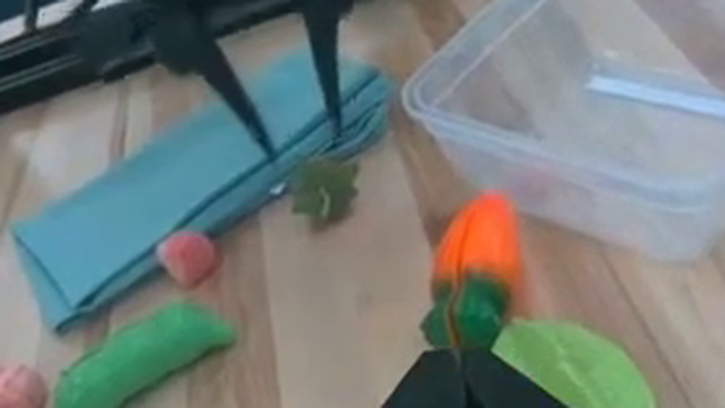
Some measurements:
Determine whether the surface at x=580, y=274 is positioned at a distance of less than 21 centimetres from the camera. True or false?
False.

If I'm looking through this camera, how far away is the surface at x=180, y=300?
About 45.5 centimetres.

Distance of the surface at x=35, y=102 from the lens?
The depth is 67.5 centimetres.

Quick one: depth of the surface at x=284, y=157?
It's roughly 49.8 centimetres from the lens.

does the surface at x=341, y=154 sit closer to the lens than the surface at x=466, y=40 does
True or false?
False.

